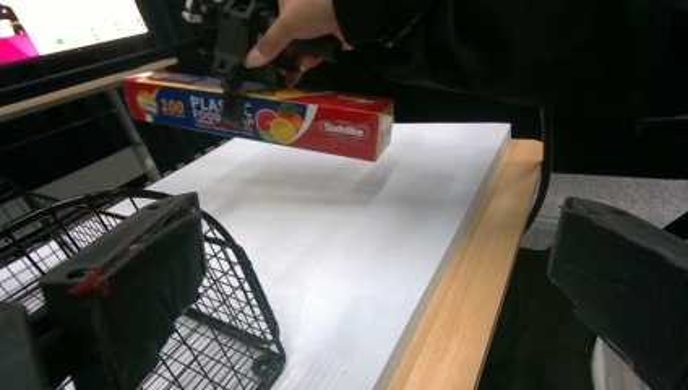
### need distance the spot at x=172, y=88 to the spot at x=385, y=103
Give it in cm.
~24.6 centimeters

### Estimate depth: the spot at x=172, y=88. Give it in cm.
~39.9 centimeters

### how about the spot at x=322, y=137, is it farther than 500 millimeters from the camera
no

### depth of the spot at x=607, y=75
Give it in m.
~0.219 meters

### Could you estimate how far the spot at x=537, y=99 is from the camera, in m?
~0.250 meters

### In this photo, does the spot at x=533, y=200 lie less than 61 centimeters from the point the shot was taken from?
yes

